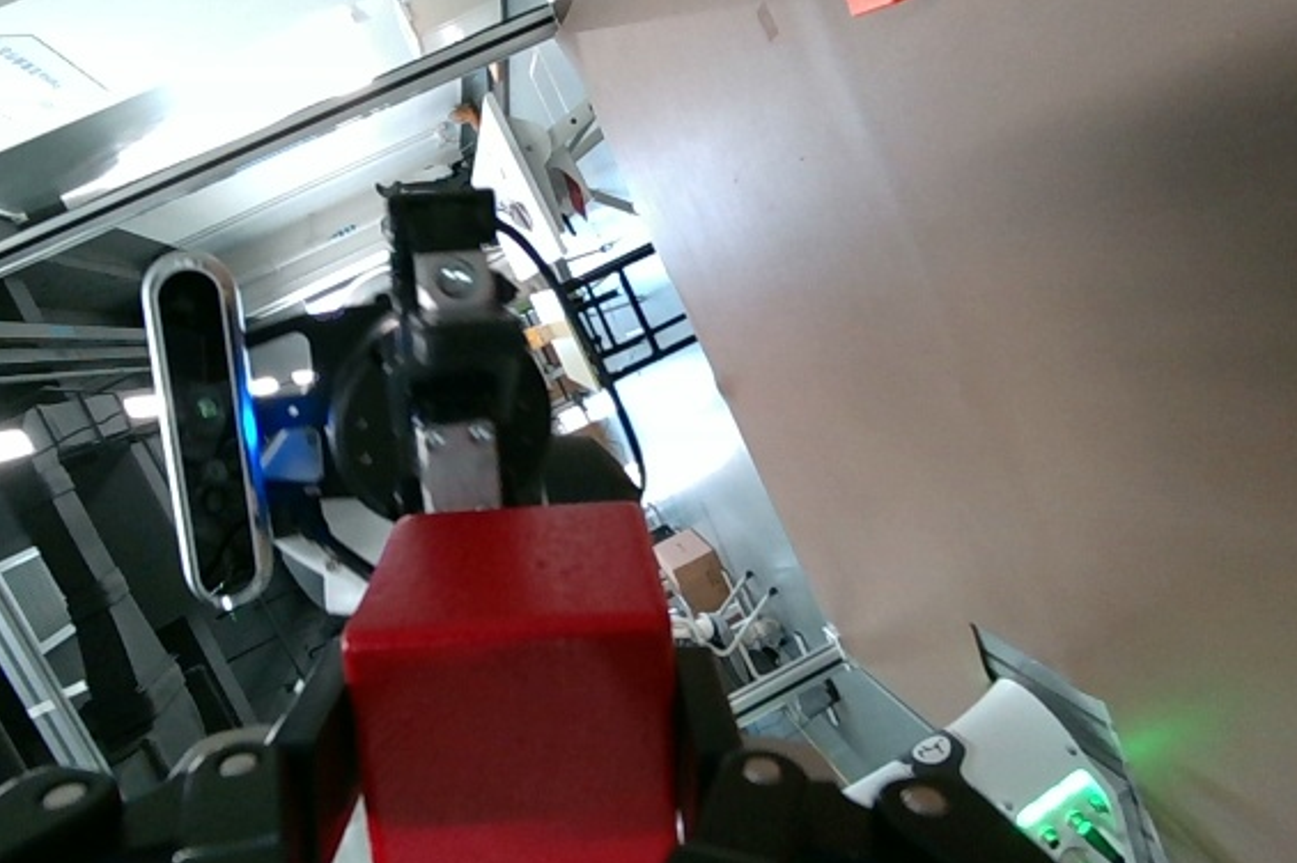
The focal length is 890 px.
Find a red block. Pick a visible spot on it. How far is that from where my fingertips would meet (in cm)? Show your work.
Where the fingertips would meet: pixel (530, 689), depth ≈ 16.4 cm
Red block: pixel (508, 650), depth ≈ 13.6 cm
Ahead = object depth - fingertip depth = 13.6 - 16.4 = -2.8 cm
Right of the fingertips ≈ -0.2 cm
Down from the fingertips ≈ -1.6 cm
Total distance = √(ahead² + right² + down²) = √((-2.8)² + (-0.2)² + (-1.6)²) = 3.2 cm
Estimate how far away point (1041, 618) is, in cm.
80.7
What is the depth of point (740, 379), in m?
1.417
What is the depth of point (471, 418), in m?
0.256
